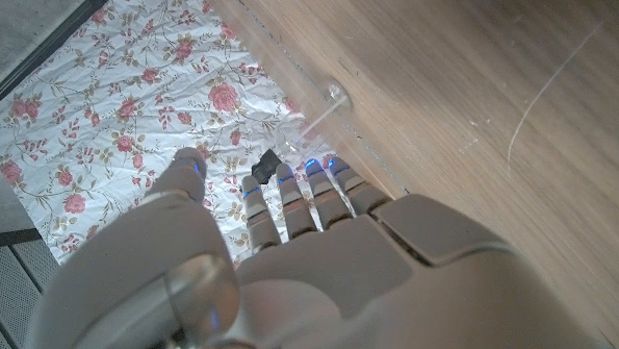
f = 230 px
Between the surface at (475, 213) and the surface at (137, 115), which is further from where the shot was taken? The surface at (137, 115)
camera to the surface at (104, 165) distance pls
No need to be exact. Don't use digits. Sixty-seven centimetres
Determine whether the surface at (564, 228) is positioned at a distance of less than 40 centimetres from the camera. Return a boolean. True
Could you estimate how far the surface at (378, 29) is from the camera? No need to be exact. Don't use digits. Nineteen centimetres
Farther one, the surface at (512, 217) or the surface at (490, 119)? The surface at (512, 217)
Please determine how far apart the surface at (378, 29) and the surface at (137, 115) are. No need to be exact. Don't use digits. Seventy-six centimetres
